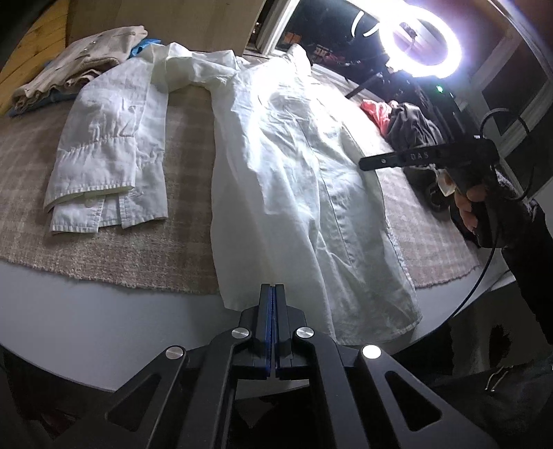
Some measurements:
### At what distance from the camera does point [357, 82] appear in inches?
About 22.4 inches.

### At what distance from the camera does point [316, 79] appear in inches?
About 18.0 inches.

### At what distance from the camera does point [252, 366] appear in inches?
About 2.4 inches.

